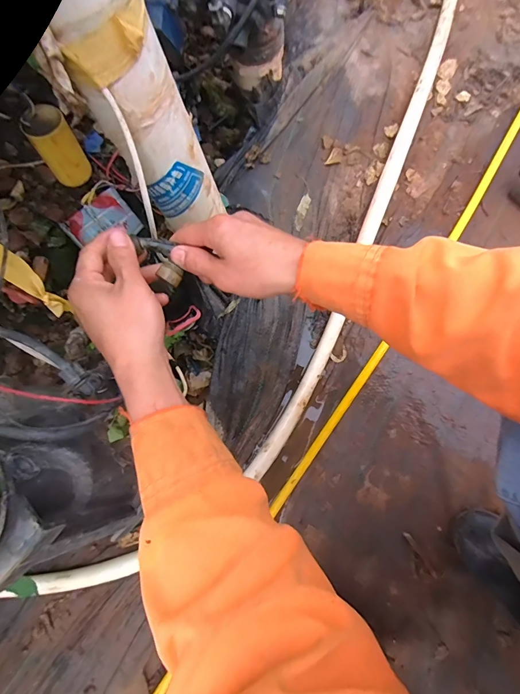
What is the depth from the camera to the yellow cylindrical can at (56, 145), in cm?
36.2
